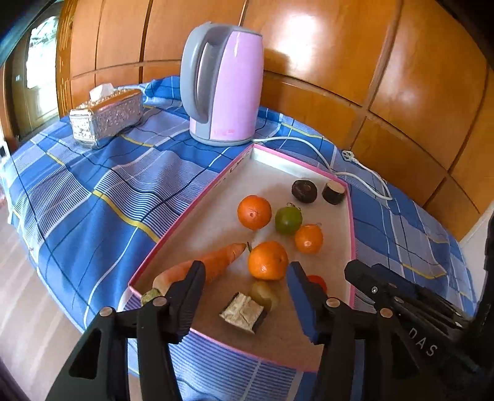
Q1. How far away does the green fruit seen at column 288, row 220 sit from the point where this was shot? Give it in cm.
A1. Around 21.5 cm

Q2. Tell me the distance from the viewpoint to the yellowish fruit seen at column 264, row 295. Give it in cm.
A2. Around 14.6 cm

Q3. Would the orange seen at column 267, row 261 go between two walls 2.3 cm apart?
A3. No

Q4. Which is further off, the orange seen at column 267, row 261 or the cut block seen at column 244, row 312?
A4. The orange

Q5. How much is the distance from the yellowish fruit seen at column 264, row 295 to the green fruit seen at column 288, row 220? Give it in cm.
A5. Around 9.7 cm

